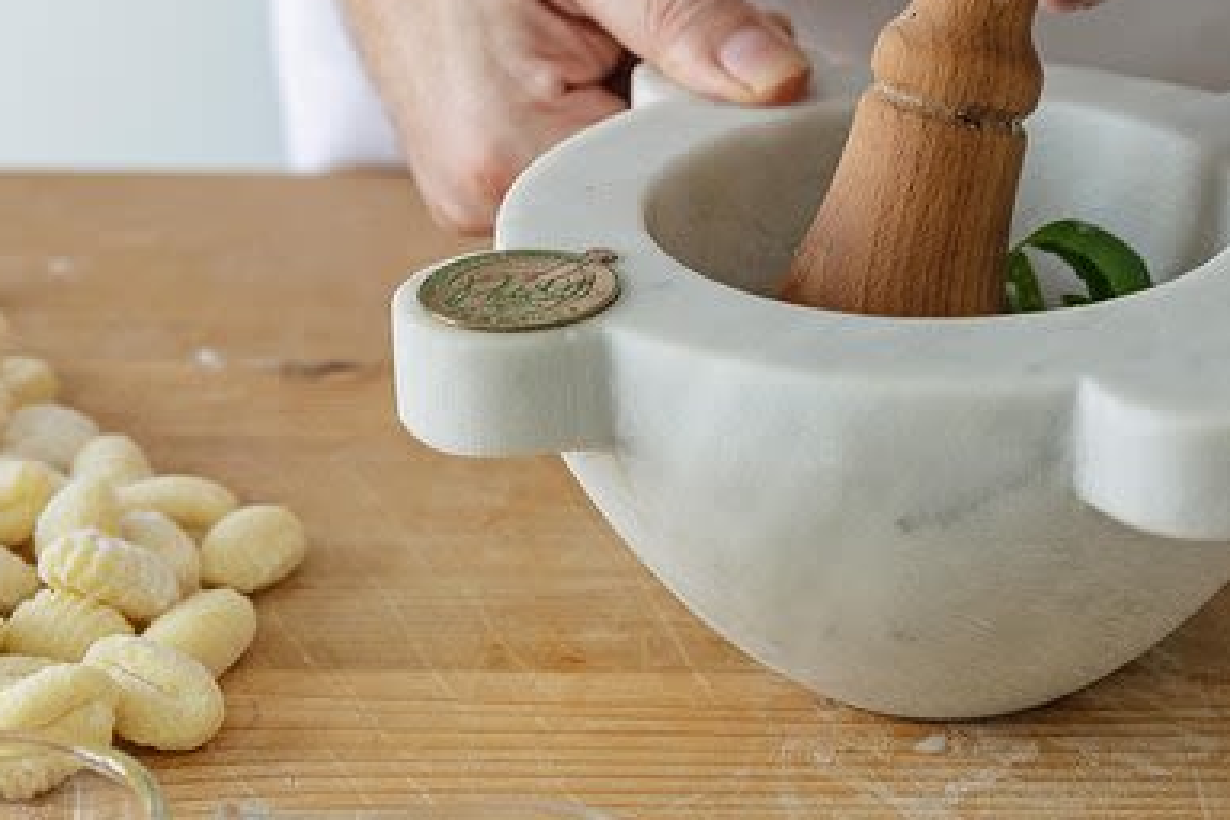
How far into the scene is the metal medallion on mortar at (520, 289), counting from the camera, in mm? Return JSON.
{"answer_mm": 1022}
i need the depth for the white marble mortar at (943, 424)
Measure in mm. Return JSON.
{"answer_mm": 984}
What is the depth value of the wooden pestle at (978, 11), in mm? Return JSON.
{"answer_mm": 1081}
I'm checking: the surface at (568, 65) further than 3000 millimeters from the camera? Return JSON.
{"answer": false}
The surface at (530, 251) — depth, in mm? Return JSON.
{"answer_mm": 1046}
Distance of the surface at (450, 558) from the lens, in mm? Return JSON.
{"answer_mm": 1154}
